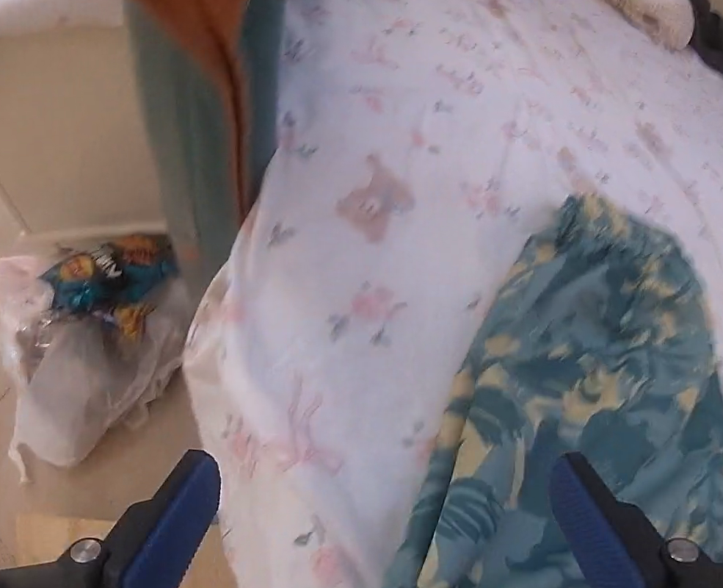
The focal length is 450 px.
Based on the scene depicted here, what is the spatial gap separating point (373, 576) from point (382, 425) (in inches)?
3.18

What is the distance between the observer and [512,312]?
280mm

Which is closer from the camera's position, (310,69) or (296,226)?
(296,226)

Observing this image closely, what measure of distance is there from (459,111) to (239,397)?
0.978 ft

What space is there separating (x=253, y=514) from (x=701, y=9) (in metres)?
1.435

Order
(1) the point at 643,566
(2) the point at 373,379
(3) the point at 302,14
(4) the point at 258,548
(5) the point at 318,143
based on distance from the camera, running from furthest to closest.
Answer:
(3) the point at 302,14 → (5) the point at 318,143 → (2) the point at 373,379 → (4) the point at 258,548 → (1) the point at 643,566

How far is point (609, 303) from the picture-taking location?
292 mm

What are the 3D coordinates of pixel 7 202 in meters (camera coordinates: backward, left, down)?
(-0.511, 0.526, -0.149)

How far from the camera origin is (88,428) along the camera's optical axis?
1.849ft

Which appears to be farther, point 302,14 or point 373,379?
point 302,14

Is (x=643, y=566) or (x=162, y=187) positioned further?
(x=162, y=187)

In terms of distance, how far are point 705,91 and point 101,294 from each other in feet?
3.714

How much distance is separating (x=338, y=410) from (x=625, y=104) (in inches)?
21.81

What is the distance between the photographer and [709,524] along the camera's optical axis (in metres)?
0.222

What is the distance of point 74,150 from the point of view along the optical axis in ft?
1.516

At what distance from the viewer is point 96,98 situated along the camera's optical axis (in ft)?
1.316

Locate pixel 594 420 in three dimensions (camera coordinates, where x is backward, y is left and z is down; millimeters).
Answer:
(-251, -148, 78)

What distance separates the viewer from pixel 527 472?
0.228 meters

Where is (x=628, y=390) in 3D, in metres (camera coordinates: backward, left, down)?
(-0.265, -0.182, 0.063)

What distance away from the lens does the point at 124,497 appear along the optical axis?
57.7 centimetres

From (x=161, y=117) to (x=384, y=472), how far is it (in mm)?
221

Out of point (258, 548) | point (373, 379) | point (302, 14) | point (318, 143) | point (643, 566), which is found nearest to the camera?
point (643, 566)

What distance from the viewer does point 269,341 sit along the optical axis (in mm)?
240
